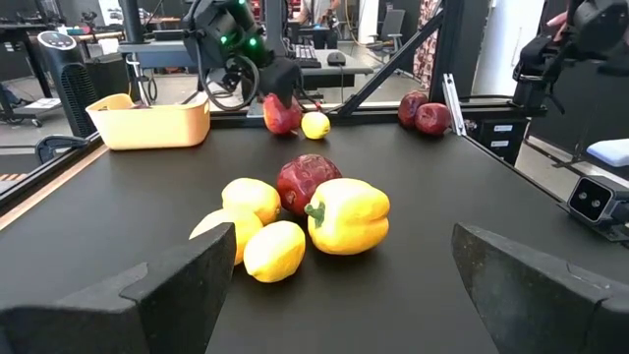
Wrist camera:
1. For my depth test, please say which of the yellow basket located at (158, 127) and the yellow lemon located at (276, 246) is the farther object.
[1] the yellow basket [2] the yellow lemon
[1]
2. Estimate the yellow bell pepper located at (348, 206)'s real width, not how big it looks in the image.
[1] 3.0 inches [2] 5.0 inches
[1]
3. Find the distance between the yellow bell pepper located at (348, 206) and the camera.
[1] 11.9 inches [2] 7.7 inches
[1]
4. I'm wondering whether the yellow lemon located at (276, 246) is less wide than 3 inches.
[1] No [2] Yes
[2]
